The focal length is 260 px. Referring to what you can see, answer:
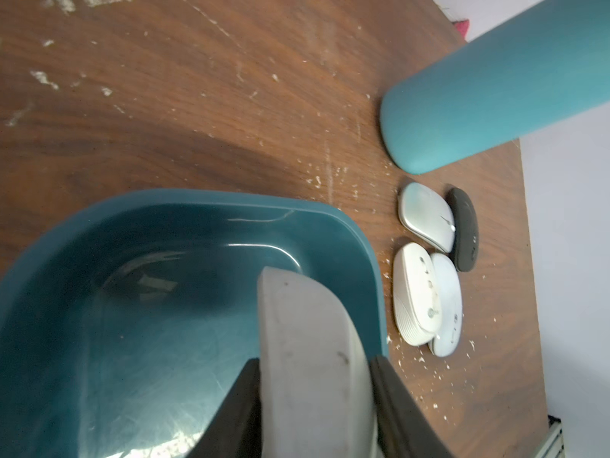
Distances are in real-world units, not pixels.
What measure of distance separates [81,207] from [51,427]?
0.288 feet

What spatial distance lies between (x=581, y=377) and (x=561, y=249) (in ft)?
0.828

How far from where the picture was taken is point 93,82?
13.7 cm

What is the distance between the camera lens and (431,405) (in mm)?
287

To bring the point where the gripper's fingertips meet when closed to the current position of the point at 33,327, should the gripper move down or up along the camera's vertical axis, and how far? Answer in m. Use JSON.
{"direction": "up", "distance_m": 0.019}

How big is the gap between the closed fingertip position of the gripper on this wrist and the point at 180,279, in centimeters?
9.2

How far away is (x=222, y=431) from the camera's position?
0.065 meters

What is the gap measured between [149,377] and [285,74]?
0.216 metres

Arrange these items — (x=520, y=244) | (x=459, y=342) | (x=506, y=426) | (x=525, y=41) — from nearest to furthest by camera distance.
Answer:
1. (x=525, y=41)
2. (x=459, y=342)
3. (x=506, y=426)
4. (x=520, y=244)

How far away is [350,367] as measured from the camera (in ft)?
0.227

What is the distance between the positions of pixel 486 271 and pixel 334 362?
44.9cm

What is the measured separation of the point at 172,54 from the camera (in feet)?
0.530

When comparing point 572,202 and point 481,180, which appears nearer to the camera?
point 481,180

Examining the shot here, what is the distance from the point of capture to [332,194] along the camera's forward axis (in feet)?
0.752

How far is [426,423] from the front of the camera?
6.0cm

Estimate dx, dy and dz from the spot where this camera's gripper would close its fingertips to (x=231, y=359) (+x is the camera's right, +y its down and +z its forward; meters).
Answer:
(-0.047, 0.026, 0.064)

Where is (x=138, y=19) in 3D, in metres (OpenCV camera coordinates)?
(-0.098, -0.116, 0.153)

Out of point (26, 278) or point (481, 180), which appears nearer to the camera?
point (26, 278)

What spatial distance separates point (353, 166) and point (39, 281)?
0.734 feet

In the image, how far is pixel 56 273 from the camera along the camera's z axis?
91mm

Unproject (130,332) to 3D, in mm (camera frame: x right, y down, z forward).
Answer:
(-88, 48, 132)

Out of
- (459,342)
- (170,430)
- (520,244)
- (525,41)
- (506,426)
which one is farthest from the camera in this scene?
(520,244)

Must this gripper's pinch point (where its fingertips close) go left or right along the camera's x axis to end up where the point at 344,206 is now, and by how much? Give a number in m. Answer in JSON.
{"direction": "right", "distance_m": 0.035}

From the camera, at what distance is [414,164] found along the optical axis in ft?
0.887

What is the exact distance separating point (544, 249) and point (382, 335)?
65.3 centimetres

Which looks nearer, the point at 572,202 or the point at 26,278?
the point at 26,278

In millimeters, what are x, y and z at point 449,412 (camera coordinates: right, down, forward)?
(174, 206, 307)
